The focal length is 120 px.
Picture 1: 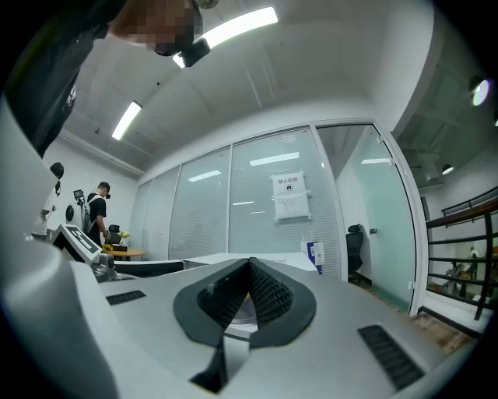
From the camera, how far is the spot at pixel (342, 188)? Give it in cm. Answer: 110 centimetres
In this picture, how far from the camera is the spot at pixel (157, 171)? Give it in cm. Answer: 232 centimetres
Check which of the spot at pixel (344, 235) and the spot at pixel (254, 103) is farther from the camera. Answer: the spot at pixel (254, 103)
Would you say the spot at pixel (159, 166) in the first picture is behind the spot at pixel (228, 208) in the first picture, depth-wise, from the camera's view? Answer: yes
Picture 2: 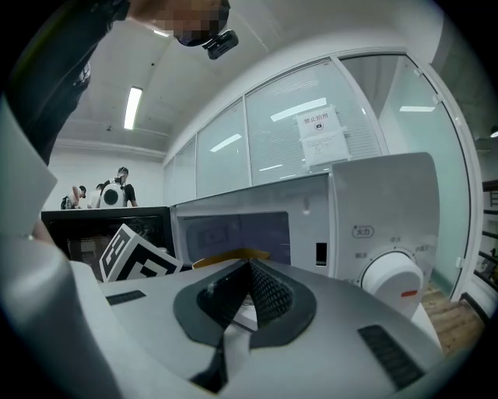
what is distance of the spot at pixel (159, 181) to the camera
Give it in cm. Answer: 312 centimetres
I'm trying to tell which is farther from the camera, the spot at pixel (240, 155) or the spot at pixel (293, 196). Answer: the spot at pixel (240, 155)
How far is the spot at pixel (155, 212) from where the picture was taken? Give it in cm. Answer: 24 centimetres
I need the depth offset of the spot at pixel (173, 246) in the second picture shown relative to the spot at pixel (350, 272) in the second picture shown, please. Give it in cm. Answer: 21 centimetres
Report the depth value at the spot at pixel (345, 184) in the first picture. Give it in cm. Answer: 110 centimetres
